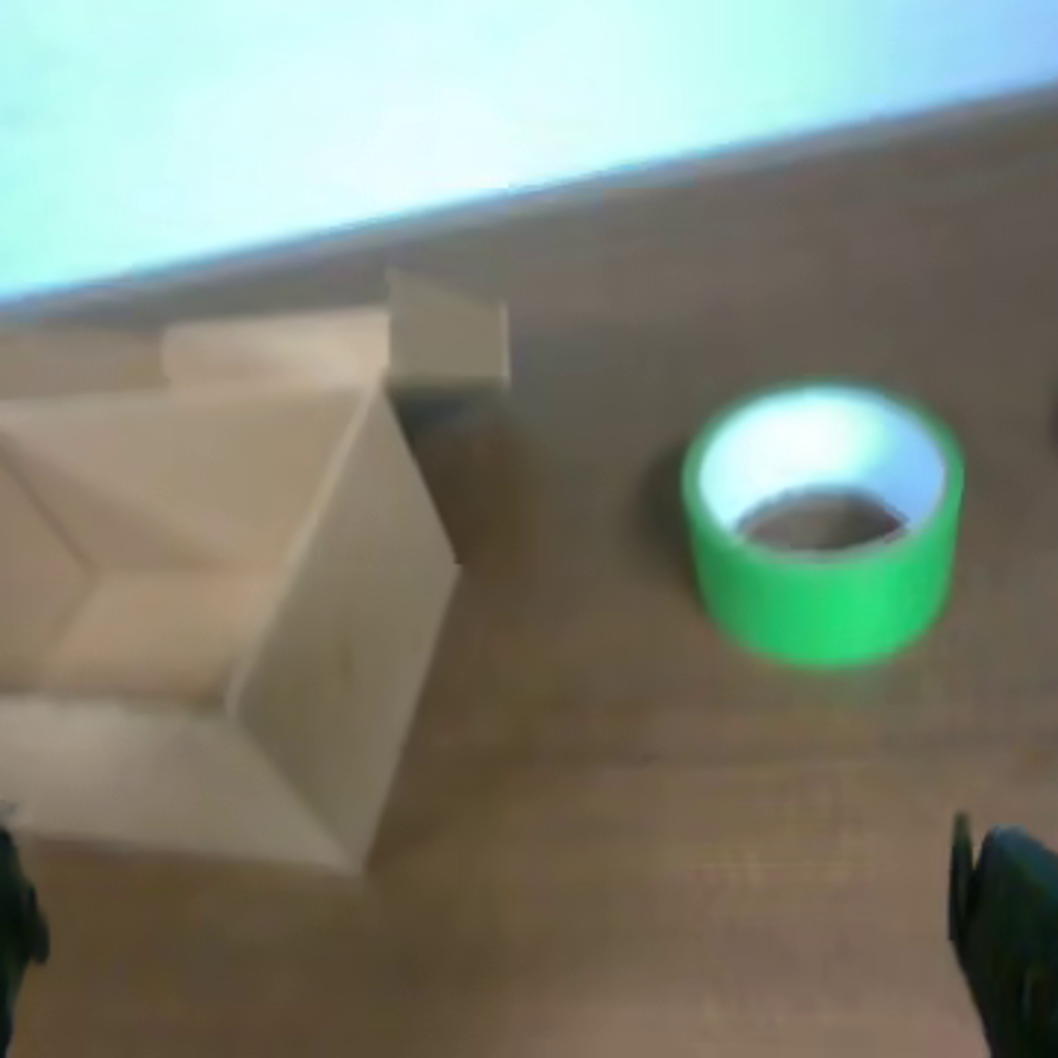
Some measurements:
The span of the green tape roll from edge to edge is 3 inches.
